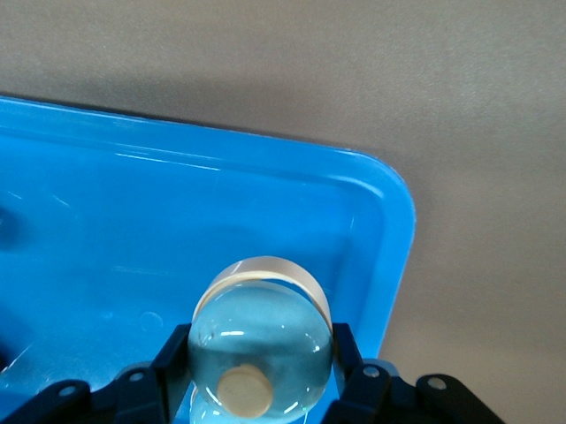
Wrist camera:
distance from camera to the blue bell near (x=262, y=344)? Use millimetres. 119 mm
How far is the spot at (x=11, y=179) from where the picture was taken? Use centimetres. 19.6 cm
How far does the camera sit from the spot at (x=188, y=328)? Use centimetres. 14.9 cm
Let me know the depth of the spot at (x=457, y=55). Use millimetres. 164 mm
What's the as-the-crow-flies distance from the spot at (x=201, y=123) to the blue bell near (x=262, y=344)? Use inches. 4.7 in
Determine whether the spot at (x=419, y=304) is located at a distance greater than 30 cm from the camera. no
